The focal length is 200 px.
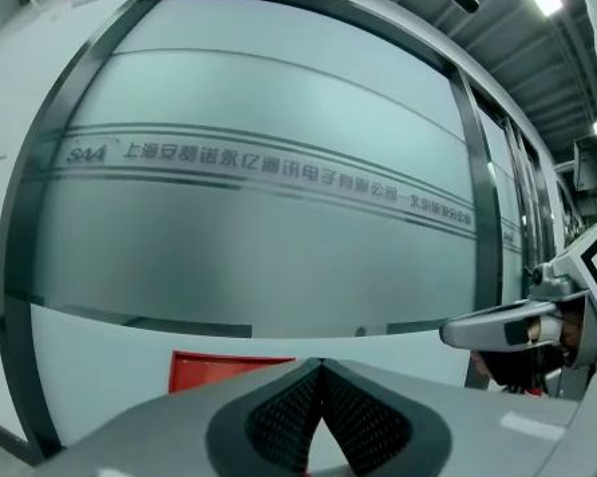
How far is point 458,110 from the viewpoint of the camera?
3.279 ft

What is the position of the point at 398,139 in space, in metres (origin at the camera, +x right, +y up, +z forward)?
(0.436, 0.456, 0.805)

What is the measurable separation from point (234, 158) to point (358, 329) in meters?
0.701

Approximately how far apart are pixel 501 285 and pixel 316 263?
37.33 inches

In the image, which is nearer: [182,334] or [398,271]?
[182,334]

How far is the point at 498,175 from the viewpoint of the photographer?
0.987 metres

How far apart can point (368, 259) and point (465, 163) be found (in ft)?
2.939

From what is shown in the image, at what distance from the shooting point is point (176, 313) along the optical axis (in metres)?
0.517

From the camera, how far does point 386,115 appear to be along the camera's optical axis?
2.679ft

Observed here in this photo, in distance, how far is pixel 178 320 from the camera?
0.515m

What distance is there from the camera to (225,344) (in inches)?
20.66

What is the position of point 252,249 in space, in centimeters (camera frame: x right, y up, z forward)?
(-13.8, -3.1, 59.8)

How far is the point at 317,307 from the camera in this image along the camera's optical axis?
1.988 ft

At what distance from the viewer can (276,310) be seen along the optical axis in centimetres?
57.8

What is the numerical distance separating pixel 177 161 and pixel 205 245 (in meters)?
0.297

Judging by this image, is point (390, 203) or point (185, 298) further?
point (390, 203)

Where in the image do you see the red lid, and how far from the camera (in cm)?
(225, 370), 49.9 cm
